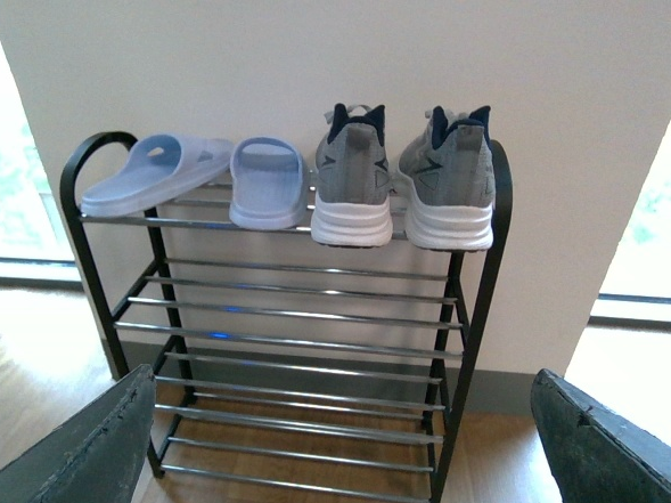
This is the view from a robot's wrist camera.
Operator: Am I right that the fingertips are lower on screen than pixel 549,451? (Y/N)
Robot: N
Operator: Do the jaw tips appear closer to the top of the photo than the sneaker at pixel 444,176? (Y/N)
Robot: N
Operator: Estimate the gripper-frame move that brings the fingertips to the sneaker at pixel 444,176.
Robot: right 11.5 centimetres, then down 5.4 centimetres, then forward 32.4 centimetres
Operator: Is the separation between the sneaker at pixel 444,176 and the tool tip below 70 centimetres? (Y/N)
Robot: Y
